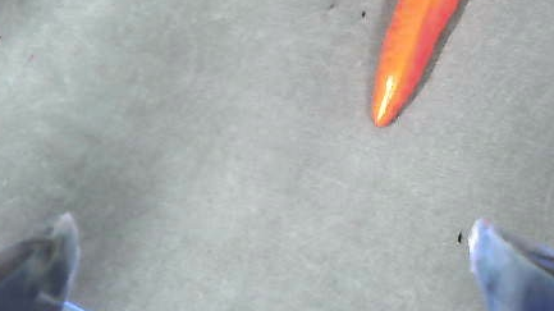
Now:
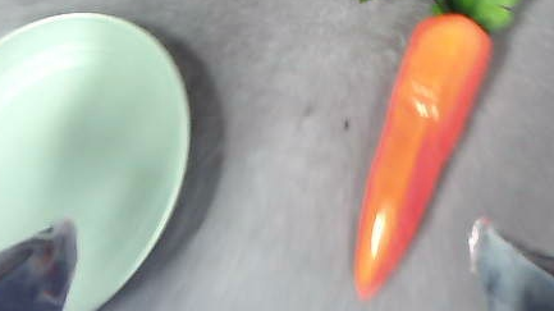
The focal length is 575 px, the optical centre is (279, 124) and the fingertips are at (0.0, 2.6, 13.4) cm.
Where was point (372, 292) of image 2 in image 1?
[385, 125]
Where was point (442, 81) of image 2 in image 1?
out of view
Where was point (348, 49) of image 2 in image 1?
out of view
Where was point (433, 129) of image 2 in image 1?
[434, 2]
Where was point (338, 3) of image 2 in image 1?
out of view
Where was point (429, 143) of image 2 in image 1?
[431, 12]
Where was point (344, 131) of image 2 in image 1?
[362, 18]
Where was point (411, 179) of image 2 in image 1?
[418, 39]
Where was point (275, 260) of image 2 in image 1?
[307, 112]
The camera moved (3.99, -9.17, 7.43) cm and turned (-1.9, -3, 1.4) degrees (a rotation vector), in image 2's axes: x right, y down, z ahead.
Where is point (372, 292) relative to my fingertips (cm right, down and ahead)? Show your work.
Match in image 1: (385, 125)
Lens distortion: small
Corrected for the turn = (385, 125) rotated by (1.9, 3, -1.4) degrees = (416, 103)
Shift in y = 103 − 292 = -189 px
Pixels from centre = 103 − 124 = -21 px
Depth = (focal length × move down − pixels from centre × move ahead) ÷ shift = (575 × (-9.17) − (-21) × 7.43) ÷ (-189) = (-5272.75 − (-156.03)) ÷ (-189) = -5116.72 ÷ (-189) = 27.1 cm
Right of the camera = (x − centre x) × depth ÷ focal length = (372 − 279) × 27.1 ÷ 575 = 4.4 cm
Down from the camera = (y − centre y) × depth ÷ focal length = (292 − 124) × 27.1 ÷ 575 = 7.9 cm
From the fingertips = (right, down, depth) − fingertips = (4.4, 7.9, 27.1) − (0.0, 2.6, 13.4) = (4.4, 5.3, 13.7) cm
Between the fingers? no
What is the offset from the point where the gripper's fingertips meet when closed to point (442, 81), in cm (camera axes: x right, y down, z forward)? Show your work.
Match in image 1: out of view, so can't triangulate
Depth ≈ 27.4 cm
Right of the camera = (x − centre x) × depth ÷ focal length = (442 − 279) × 27.4 ÷ 575 = 7.8 cm
Down from the camera = (y − centre y) × depth ÷ focal length = (81 − 124) × 27.4 ÷ 575 = -2.0 cm
From the fingertips = (right, down, depth) − fingertips = (7.8, -2.0, 27.4) − (0.0, 2.6, 13.4) = (7.8, -4.6, 14.0) cm
Between the fingers? no
